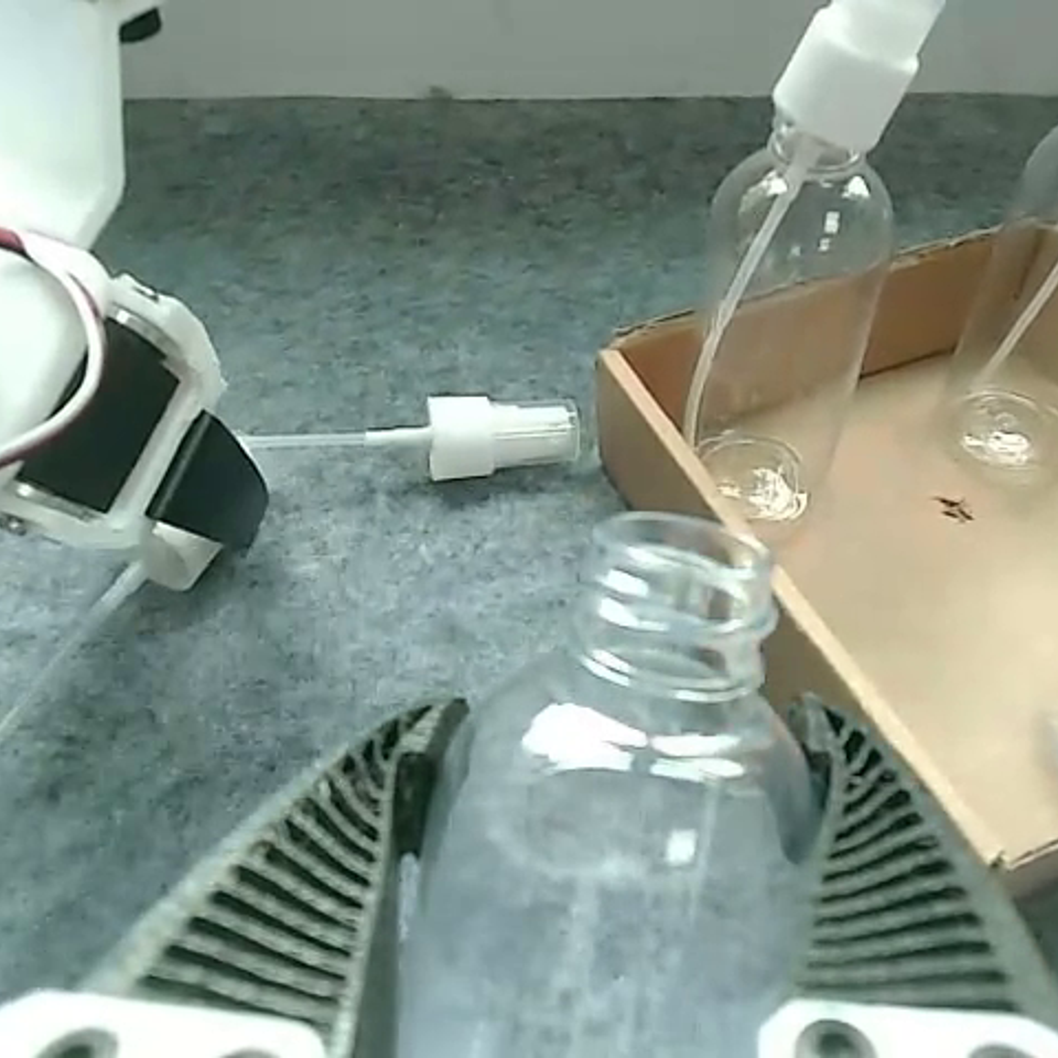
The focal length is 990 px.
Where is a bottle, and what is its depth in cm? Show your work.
Pixel: (624, 825)
Edges: (445, 774), (816, 821)
Apparent size = √((816 - 445)² + (821 - 774)²) = 374 px
Actual size ≈ 4.0 cm
Distance = focal length · actual size / apparent size = 990 · 4.0 / 374 = 10.6 cm
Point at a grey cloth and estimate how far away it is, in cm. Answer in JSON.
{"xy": [373, 258], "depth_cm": 35.2}
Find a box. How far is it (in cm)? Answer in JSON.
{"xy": [1054, 651], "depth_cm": 24.8}
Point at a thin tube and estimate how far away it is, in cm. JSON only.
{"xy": [810, 148], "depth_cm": 19.9}
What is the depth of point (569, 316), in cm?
33.3
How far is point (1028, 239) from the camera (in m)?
0.245
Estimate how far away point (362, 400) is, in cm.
30.4
